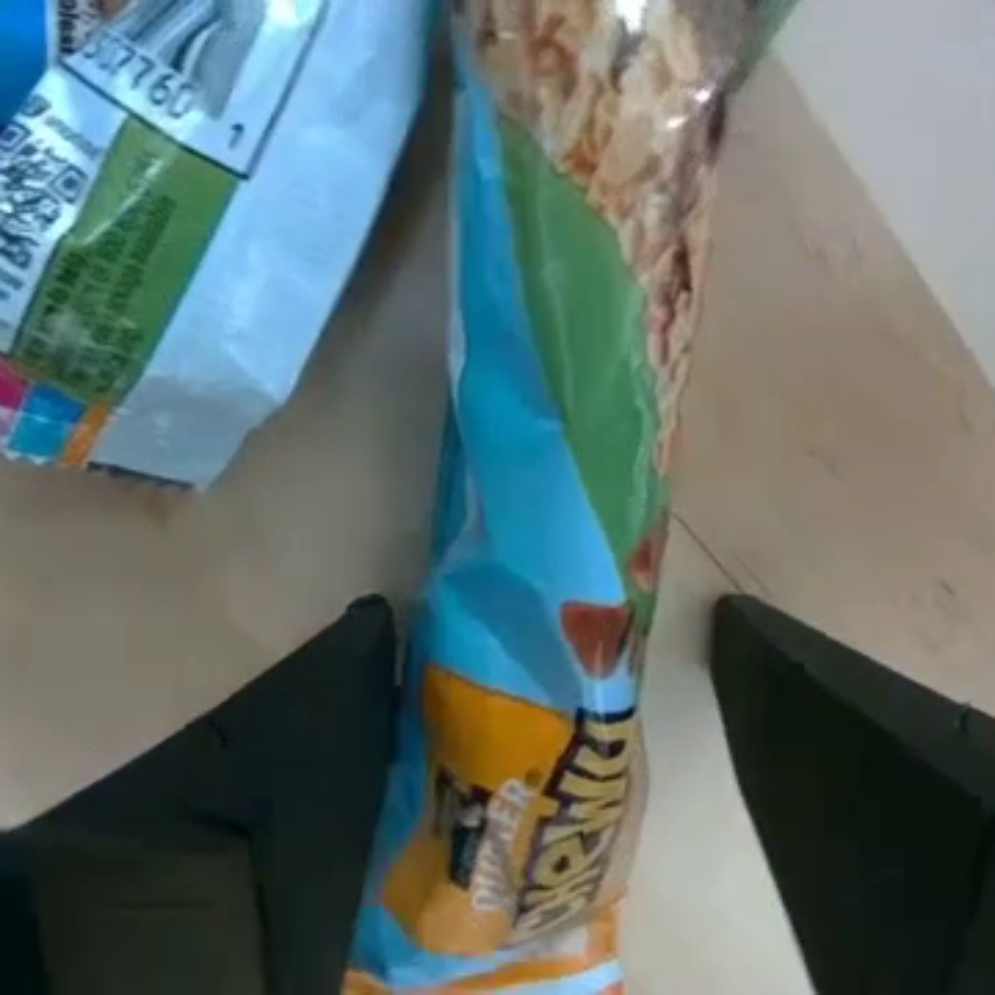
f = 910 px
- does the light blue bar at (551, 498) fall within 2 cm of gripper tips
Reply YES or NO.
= NO
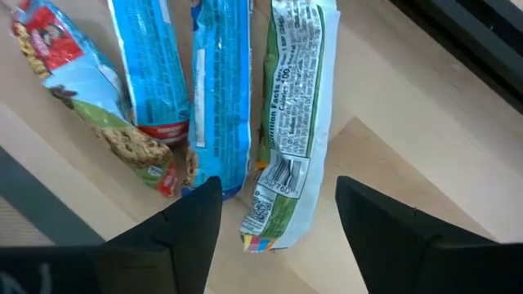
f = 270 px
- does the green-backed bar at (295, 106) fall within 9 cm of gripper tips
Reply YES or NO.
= YES
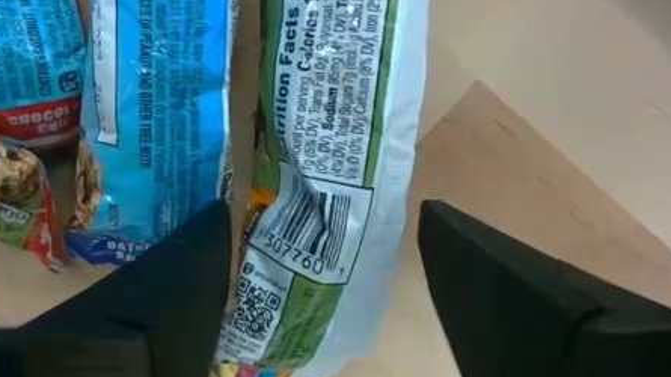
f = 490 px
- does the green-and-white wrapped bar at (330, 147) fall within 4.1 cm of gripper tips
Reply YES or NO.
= YES
